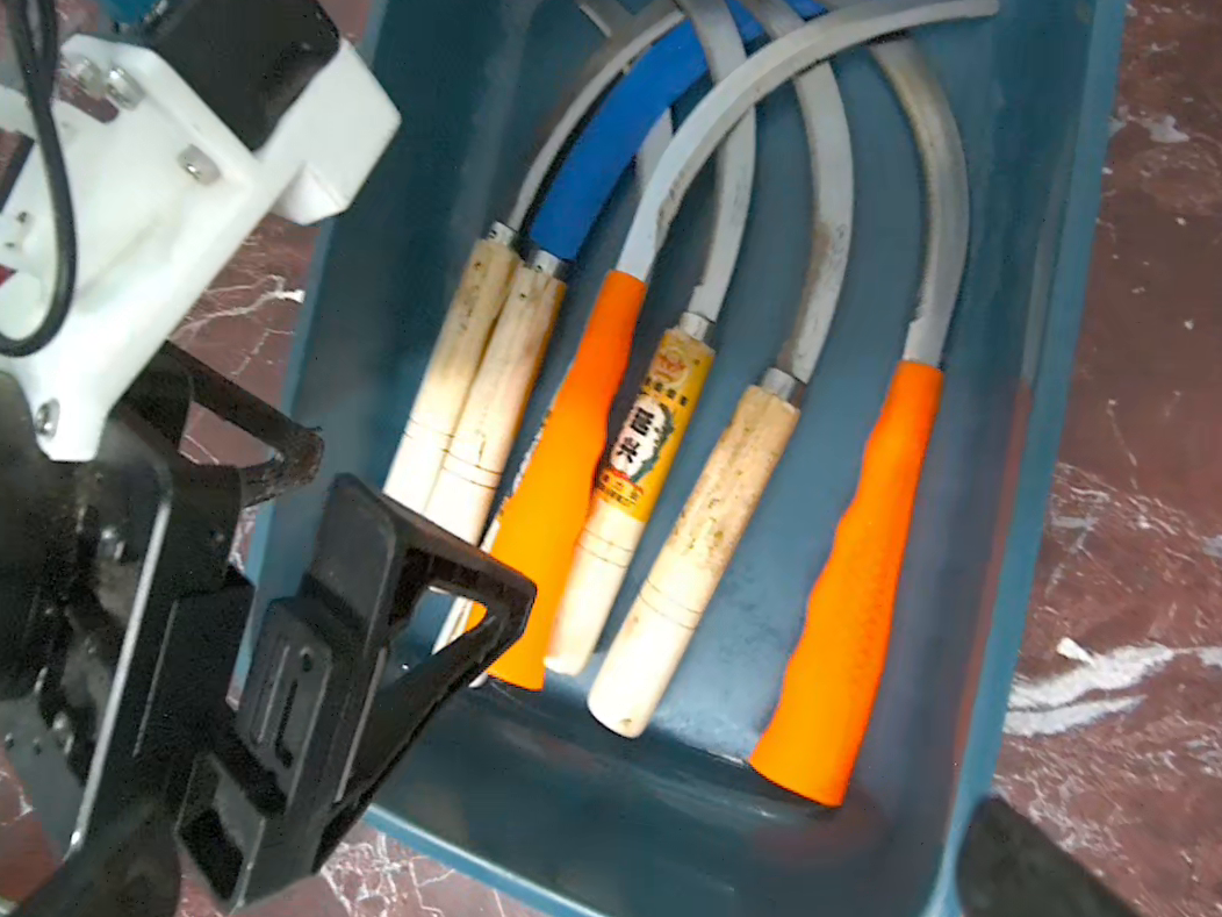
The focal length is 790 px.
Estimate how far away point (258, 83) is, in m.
0.146
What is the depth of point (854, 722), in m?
0.266
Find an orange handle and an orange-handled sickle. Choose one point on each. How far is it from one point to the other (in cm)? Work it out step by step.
Orange handle: pixel (809, 749), depth: about 26.7 cm
Orange-handled sickle: pixel (832, 676), depth: about 26.9 cm
Difference in the image plane: about 2.4 cm
Depth difference = 26.9 - 26.7 = 0.2 cm
Total distance = sqrt(difference in the image plane^2 + depth difference^2) = sqrt(2.4^2 + 0.2^2) = 2.4 cm
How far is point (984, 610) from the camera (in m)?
0.218
